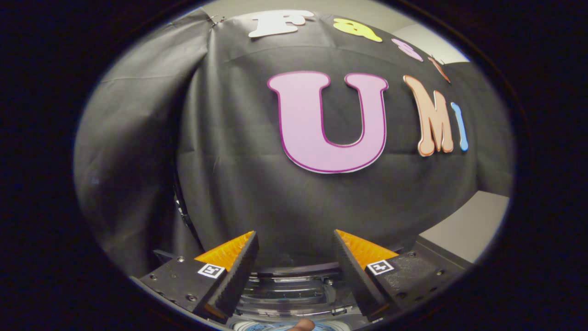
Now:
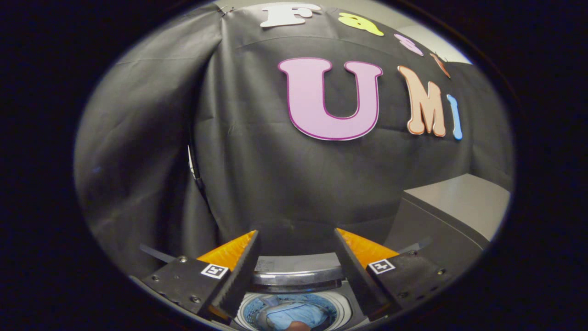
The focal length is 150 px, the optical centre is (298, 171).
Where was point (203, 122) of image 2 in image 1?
[185, 155]
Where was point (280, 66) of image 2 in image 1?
[270, 83]
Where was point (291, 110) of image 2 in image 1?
[284, 138]
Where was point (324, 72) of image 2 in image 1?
[322, 89]
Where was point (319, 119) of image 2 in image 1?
[318, 149]
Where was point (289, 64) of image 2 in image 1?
[280, 81]
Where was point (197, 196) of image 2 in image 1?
[186, 232]
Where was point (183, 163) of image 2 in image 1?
[168, 200]
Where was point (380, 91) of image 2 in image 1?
[387, 108]
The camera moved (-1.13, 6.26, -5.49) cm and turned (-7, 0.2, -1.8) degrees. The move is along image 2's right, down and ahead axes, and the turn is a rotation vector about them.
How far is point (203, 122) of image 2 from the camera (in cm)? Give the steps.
Match in image 1: (185, 155)
Lens distortion: too large to triangulate
Depth by eye ≈ 32.5 cm
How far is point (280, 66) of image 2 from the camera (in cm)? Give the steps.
Match in image 1: (270, 83)
Lens distortion: too large to triangulate
Depth by eye ≈ 34.0 cm
